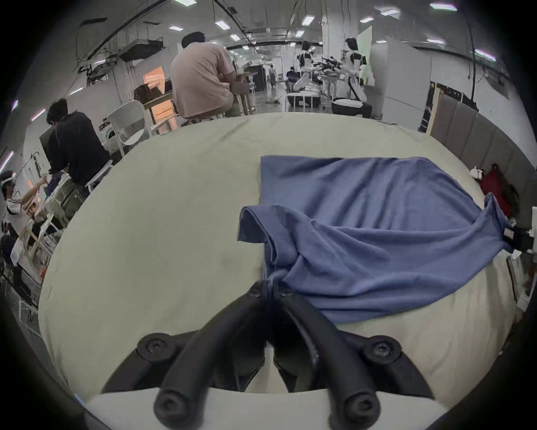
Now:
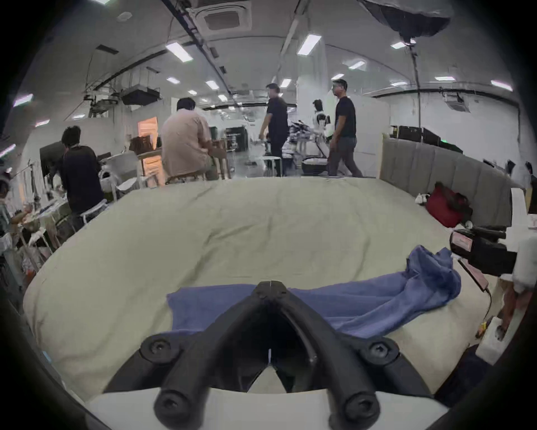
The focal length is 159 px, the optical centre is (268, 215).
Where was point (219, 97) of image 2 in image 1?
[231, 36]
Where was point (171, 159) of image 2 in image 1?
[185, 98]
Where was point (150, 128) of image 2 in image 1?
[156, 79]
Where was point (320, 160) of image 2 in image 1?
[355, 102]
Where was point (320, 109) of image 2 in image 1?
[354, 48]
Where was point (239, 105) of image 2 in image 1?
[254, 44]
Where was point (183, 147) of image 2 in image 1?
[200, 82]
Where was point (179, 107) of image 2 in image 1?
[188, 44]
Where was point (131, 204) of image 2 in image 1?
[138, 158]
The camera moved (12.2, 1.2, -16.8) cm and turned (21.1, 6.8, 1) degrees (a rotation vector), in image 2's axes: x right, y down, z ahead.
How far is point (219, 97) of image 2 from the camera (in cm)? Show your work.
Same point in image 1: (231, 36)
Lens distortion: too large to triangulate
Estimated depth ≈ 602.6 cm
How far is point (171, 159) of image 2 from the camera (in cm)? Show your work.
Same point in image 1: (185, 98)
Lens distortion: too large to triangulate
Estimated depth ≈ 116.0 cm
